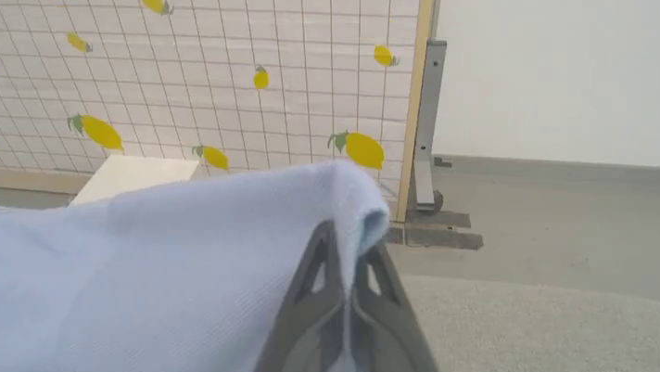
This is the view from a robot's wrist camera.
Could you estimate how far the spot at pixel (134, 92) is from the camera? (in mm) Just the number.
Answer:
869
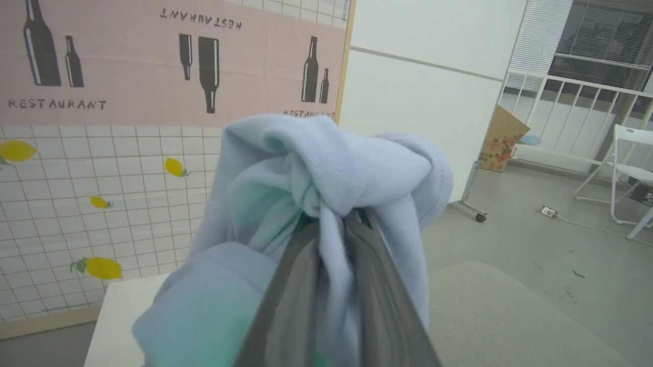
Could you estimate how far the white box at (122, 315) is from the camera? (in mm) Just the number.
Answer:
594
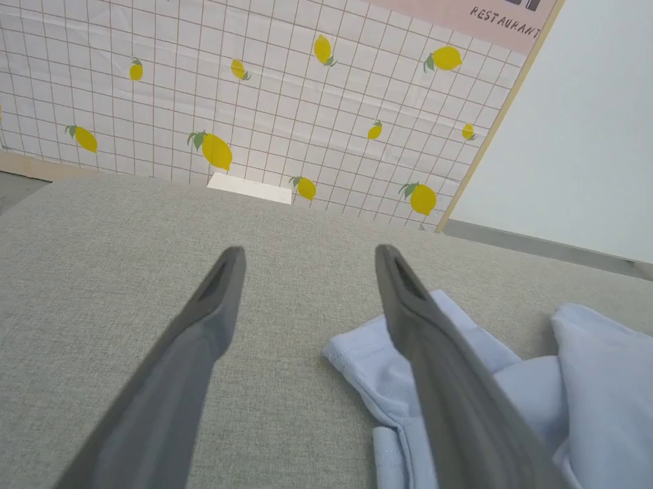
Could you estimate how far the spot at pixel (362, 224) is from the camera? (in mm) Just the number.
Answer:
409
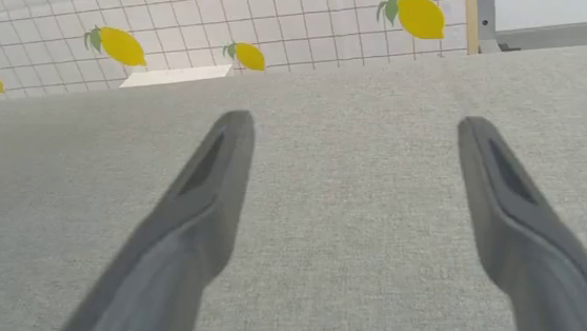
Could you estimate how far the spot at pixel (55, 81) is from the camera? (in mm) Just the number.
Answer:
1035
